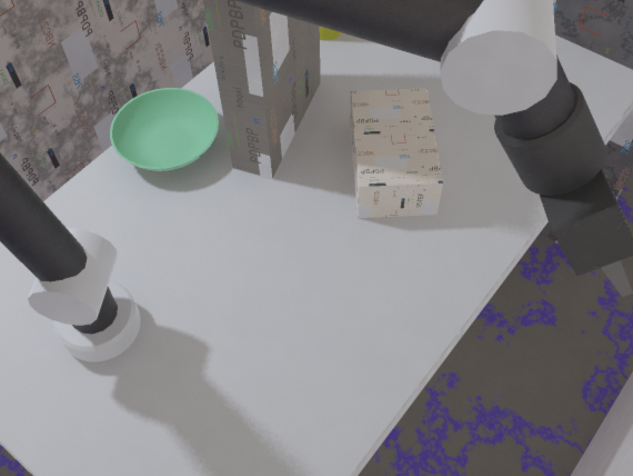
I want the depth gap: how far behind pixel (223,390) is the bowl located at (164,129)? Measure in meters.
0.21 m.
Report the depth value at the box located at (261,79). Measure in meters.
0.84 m.
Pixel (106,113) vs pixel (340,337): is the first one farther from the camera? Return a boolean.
True
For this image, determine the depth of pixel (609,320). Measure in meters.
1.68 m.
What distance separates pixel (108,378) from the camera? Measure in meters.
0.84 m.
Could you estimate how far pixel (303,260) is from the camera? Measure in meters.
0.92 m.
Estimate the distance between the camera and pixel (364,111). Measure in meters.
0.97 m.
